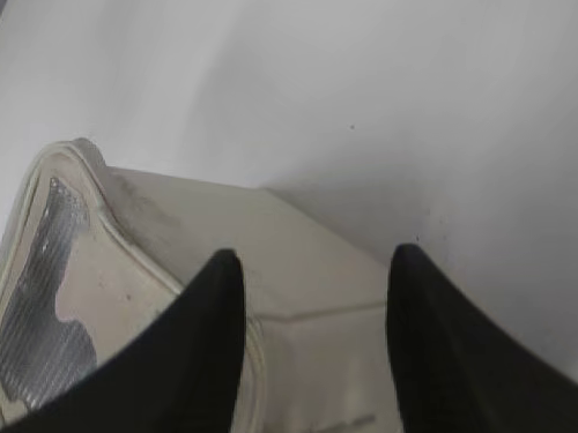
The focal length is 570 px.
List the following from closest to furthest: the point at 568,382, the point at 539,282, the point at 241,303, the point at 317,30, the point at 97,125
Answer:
1. the point at 568,382
2. the point at 241,303
3. the point at 539,282
4. the point at 317,30
5. the point at 97,125

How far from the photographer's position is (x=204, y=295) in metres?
0.099

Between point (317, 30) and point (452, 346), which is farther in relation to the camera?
point (317, 30)

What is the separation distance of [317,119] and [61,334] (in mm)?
177

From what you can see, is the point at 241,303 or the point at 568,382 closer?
the point at 568,382

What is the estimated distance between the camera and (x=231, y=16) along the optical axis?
0.393 metres

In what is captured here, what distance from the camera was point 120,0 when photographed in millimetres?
494

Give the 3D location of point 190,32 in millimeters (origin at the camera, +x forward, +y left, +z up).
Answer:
(424, 74, 138)

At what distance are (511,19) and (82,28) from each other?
0.417m

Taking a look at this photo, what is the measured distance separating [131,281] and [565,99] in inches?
7.58

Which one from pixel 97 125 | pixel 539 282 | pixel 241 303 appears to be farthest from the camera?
pixel 97 125

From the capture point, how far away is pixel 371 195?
0.997 feet

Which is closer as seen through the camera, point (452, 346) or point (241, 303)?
point (452, 346)

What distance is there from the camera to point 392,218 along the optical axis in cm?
29.4

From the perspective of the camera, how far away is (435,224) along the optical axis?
0.276 metres

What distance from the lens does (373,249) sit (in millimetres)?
301

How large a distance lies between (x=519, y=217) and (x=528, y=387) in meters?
0.193

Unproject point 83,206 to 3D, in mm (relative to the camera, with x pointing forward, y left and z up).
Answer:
(235, 82, 5)

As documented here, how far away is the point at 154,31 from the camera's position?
0.455 metres

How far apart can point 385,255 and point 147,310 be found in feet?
0.450

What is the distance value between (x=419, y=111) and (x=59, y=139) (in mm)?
385

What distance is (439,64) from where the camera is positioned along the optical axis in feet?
0.919

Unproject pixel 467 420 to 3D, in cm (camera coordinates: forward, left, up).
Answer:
(6.7, -2.1, -2.3)
